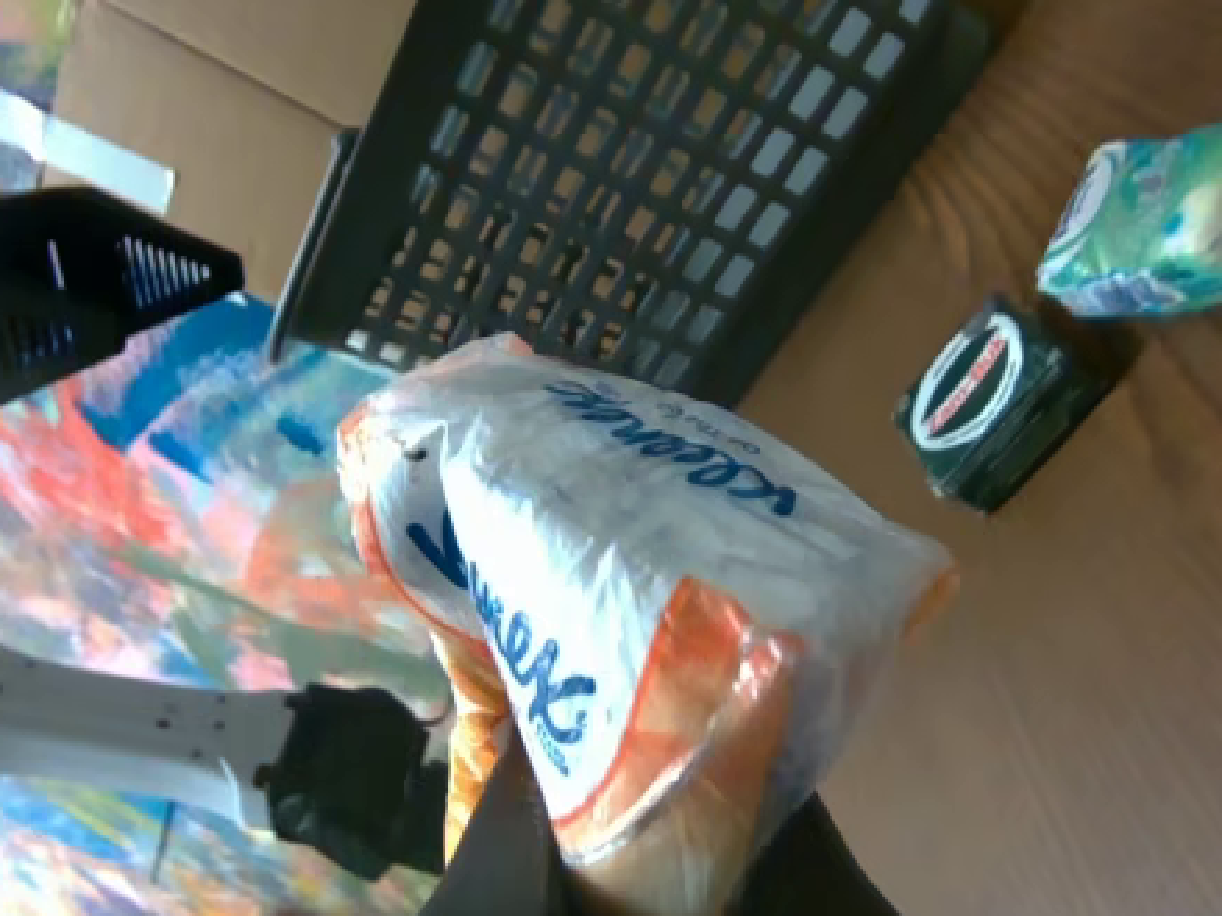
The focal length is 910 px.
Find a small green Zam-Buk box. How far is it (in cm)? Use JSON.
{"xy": [1006, 391], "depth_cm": 30.6}
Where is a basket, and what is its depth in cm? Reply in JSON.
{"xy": [611, 182], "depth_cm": 49.3}
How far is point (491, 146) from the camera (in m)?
0.482
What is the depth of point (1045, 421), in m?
0.300
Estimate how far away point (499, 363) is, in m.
0.106
